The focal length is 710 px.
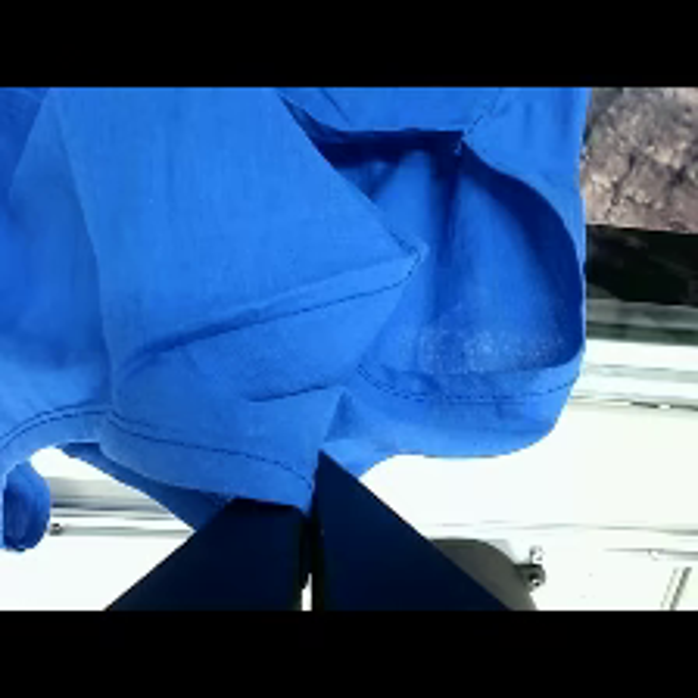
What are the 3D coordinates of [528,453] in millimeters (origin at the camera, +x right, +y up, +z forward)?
(134, -39, 425)

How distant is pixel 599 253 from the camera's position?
378 mm

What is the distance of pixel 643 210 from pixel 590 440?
5.31 inches

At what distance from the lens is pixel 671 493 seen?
0.445 m

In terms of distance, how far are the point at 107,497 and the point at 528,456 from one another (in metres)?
0.250

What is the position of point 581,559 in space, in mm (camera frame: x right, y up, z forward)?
(179, -111, 460)

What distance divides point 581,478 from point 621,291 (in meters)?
0.117

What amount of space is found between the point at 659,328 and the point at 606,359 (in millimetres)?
33

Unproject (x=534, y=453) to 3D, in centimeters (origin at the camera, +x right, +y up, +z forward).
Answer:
(13.8, -4.0, 42.5)

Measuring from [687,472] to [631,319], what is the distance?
0.113m

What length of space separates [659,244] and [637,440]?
118mm

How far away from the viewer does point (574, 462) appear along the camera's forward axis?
0.430 metres

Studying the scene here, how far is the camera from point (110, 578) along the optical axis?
0.444 metres

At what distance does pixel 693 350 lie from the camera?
1.333 ft

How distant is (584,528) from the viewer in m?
0.450

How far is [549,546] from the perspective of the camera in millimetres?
453

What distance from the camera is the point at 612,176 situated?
36.1 cm

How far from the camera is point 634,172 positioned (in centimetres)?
36.2
